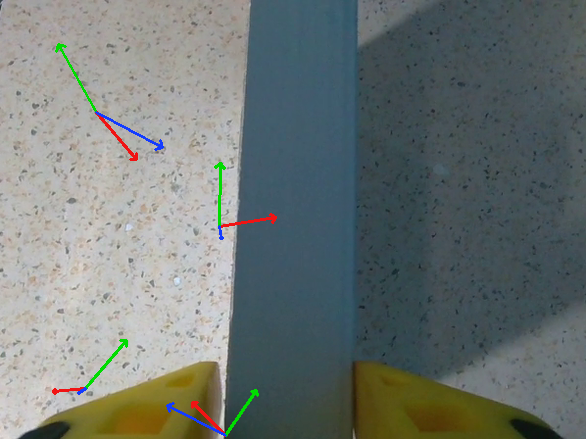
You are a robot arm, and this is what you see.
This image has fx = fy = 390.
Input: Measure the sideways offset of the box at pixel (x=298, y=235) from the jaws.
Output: Right by 0.003 m
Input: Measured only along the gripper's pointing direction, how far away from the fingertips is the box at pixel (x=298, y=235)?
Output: 0.012 m
